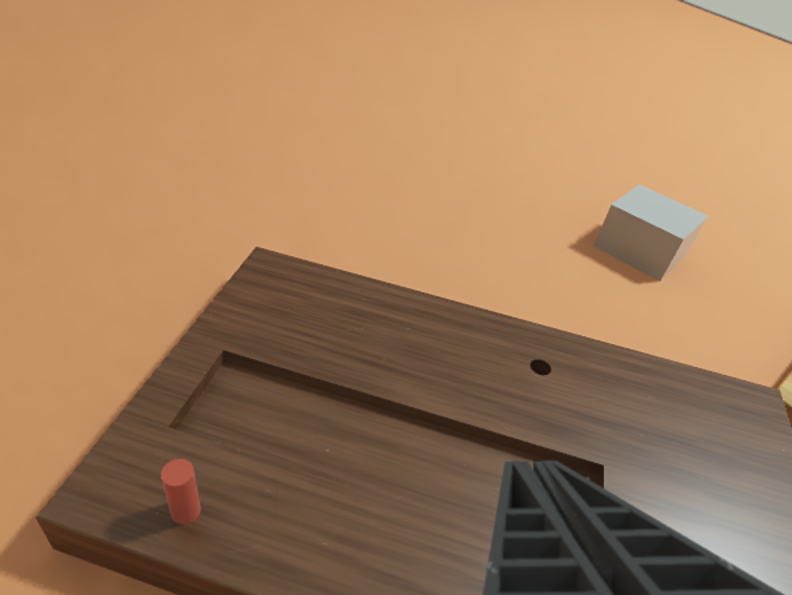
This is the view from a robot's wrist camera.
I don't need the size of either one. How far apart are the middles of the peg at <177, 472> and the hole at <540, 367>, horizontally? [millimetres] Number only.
132
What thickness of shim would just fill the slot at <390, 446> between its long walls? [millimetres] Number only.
36
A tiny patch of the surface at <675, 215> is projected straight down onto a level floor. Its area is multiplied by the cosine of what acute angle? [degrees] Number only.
0
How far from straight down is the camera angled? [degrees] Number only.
50
